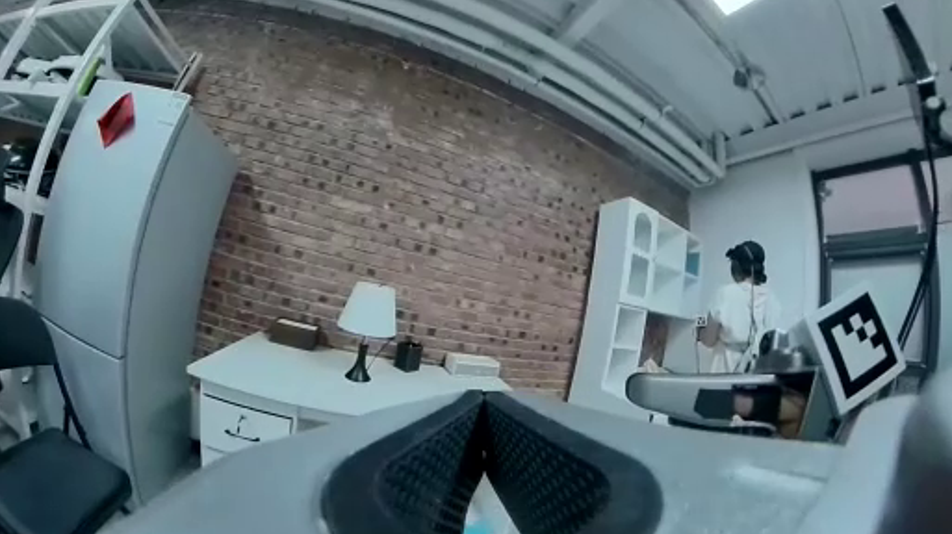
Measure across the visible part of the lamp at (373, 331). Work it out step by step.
True span ~ 16.9 cm
Edge pixels: (347, 331), (396, 331)
Span in pixels = 396 - 347 = 49 px
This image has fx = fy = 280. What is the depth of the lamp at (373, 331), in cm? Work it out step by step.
Distance from the camera = focal length * true span / span in pixels = 280 * 16.9 / 49 = 96.6 cm
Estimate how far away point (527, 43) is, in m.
1.40
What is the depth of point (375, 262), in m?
1.33
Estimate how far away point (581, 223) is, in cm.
183.1
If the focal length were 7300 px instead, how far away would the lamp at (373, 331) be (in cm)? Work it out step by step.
Distance from the camera = focal length * true span / span in pixels = 7300 * 16.9 / 49 = 2517.8 cm
